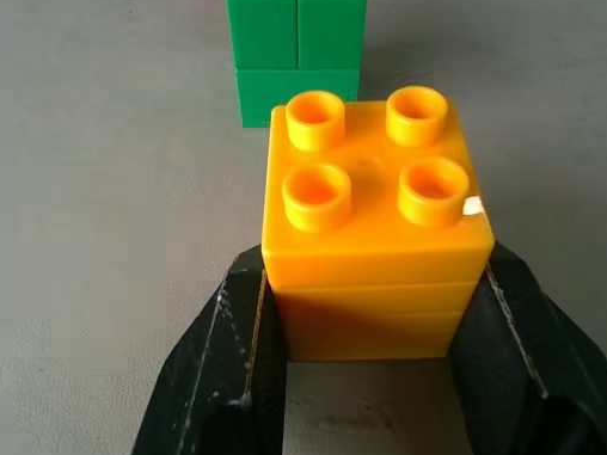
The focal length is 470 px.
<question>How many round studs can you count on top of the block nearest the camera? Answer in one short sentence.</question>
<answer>There are four round studs on top of it.</answer>
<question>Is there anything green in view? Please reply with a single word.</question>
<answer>Yes</answer>
<question>Who's farther from the camera here, pixel (261, 66) or pixel (590, 98)?</question>
<answer>Pixel (590, 98).</answer>
<question>Tell me the distance between the green cube at (296, 25) and the yellow cube at (372, 231).</question>
<answer>6.6 centimeters.</answer>
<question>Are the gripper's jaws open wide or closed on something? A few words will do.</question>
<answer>Closed on a block</answer>
